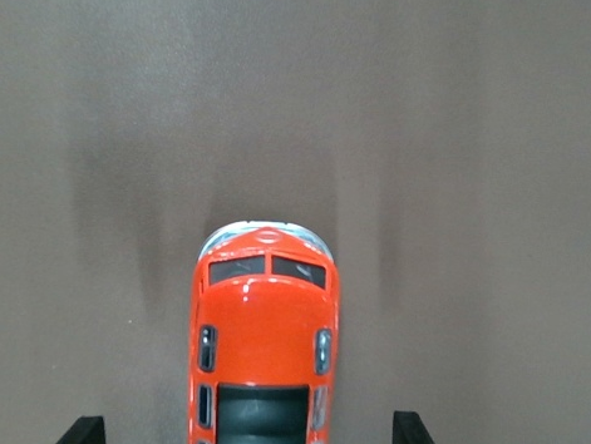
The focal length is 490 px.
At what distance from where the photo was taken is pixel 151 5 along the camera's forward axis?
183 mm

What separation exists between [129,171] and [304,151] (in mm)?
69

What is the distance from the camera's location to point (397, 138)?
19.5 centimetres

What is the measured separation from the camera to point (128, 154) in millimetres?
188

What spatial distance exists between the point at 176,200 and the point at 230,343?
2.81 inches

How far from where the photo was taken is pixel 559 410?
21.2 cm

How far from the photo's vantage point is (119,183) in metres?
0.19

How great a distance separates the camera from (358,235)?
7.78 inches

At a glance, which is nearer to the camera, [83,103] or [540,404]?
[83,103]

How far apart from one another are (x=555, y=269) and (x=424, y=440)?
4.52 inches

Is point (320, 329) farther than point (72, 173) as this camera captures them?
No

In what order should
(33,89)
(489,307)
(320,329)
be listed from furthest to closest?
(489,307) > (33,89) > (320,329)

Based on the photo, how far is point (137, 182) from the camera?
189mm

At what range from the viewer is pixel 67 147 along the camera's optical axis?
186mm

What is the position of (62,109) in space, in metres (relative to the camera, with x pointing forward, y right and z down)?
(0.184, -0.089, -0.043)

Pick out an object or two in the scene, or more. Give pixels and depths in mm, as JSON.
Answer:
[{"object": "bus", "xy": [264, 385], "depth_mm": 142}]

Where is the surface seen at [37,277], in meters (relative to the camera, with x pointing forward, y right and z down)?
(0.189, -0.103, 0.022)

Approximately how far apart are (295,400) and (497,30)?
159 mm
